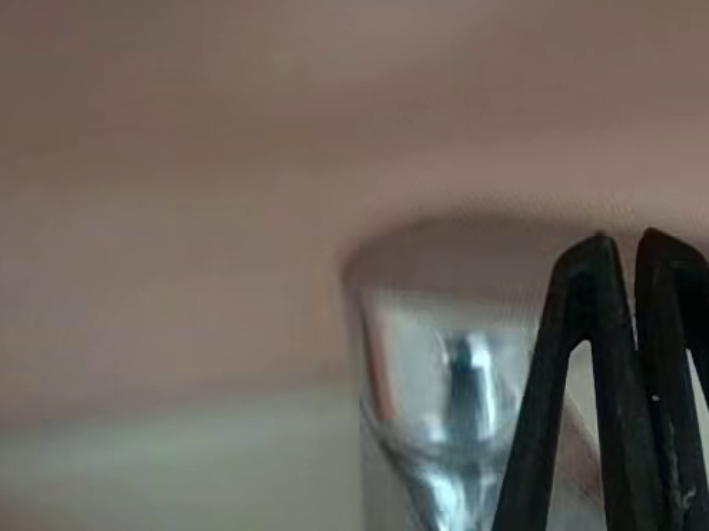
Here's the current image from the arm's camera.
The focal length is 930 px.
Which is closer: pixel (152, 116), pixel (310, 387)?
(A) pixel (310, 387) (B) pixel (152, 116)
(B) pixel (152, 116)
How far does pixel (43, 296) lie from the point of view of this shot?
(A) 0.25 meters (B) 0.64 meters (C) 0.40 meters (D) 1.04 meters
(A) 0.25 meters
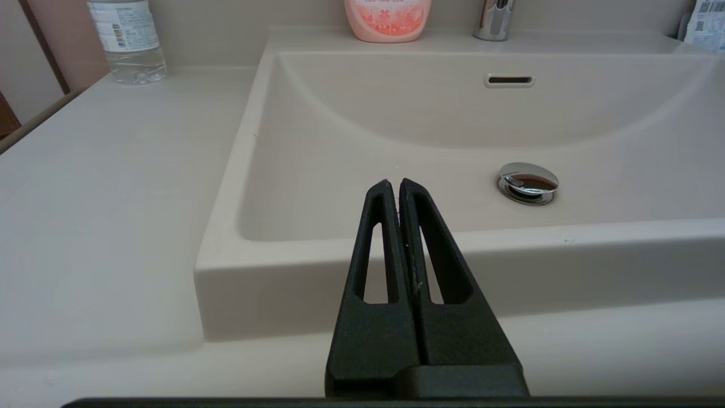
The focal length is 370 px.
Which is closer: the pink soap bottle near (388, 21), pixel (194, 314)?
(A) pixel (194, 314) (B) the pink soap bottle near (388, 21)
(A) pixel (194, 314)
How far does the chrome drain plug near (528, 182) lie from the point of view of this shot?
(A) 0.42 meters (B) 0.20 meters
(A) 0.42 meters
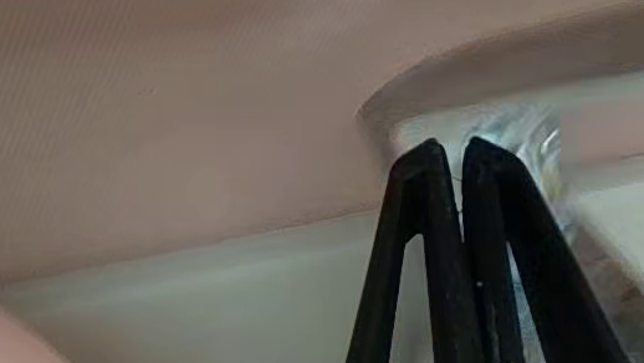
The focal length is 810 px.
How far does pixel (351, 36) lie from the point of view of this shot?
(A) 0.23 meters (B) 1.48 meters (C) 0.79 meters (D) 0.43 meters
(A) 0.23 meters
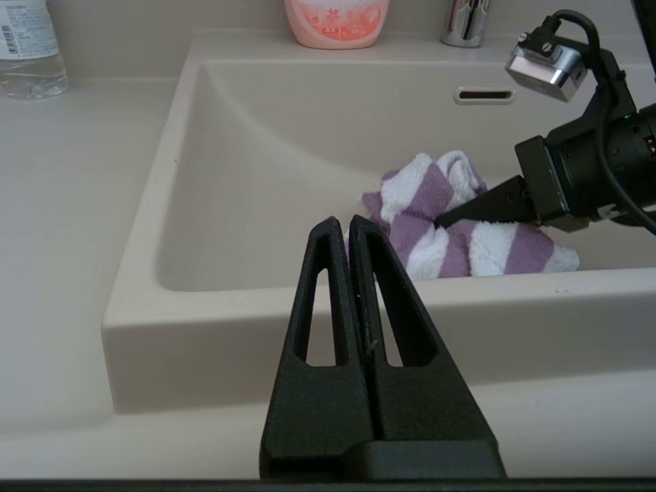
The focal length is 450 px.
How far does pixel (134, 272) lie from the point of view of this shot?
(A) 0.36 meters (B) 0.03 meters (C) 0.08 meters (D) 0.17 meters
(D) 0.17 meters
